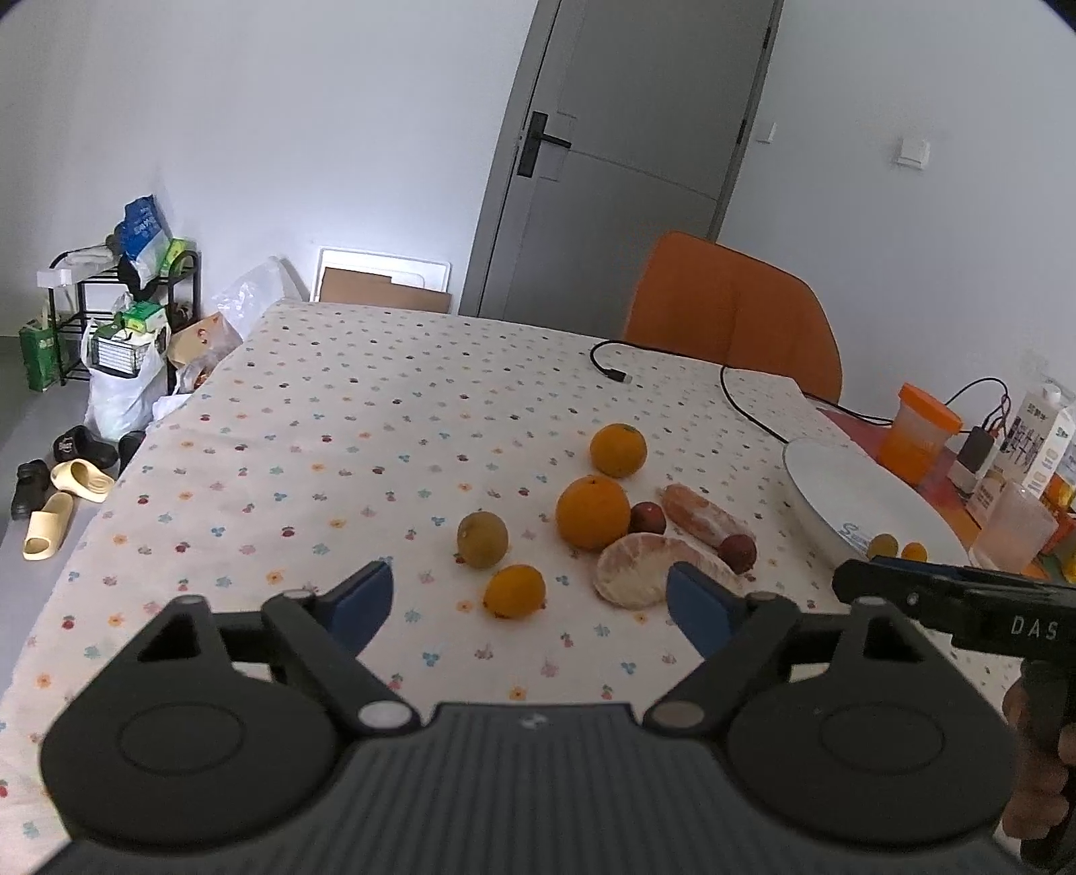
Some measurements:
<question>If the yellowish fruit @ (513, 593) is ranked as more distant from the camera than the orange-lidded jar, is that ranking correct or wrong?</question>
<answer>wrong</answer>
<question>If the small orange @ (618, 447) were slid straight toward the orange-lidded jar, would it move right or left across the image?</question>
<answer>right</answer>
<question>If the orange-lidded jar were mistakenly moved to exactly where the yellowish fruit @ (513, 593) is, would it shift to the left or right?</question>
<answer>left</answer>
